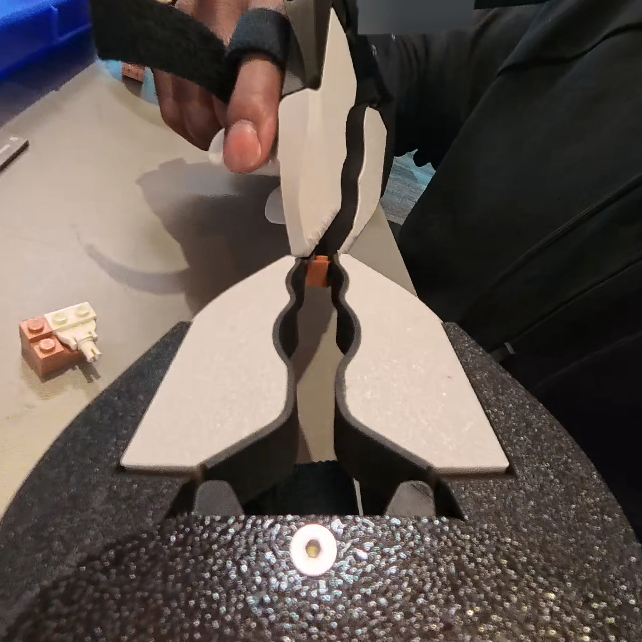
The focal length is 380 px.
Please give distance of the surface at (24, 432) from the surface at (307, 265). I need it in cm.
11.5 centimetres.
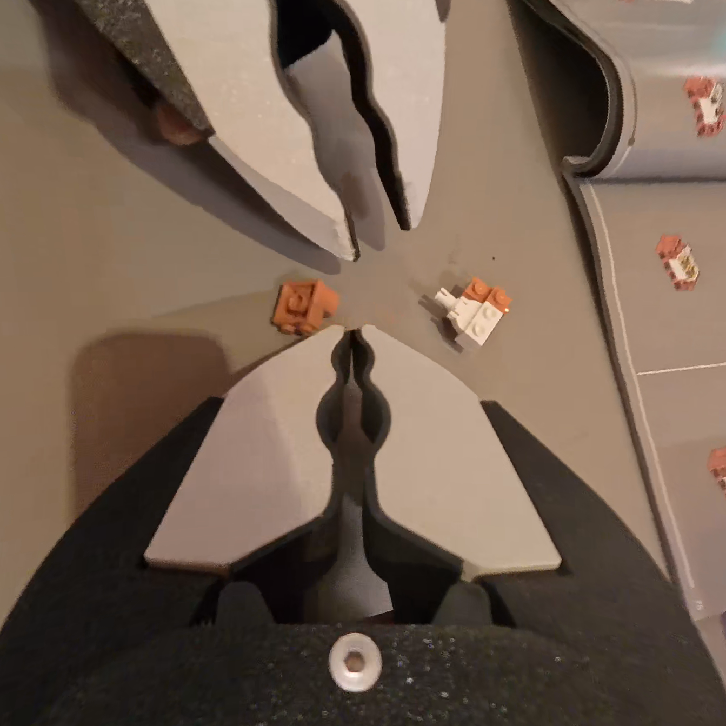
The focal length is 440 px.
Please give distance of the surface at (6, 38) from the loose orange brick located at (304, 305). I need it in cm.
14.9 centimetres.
